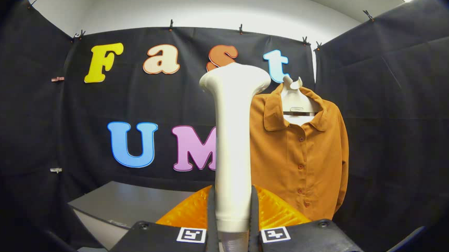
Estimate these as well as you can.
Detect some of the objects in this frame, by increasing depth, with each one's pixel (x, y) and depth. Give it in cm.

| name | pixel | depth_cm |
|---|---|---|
| orange button-up shirt | [306, 165] | 49.1 |
| white clothes hanger | [298, 108] | 54.2 |
| blue letter U | [118, 130] | 87.3 |
| yellow letter F | [103, 56] | 88.6 |
| pink letter M | [189, 142] | 99.2 |

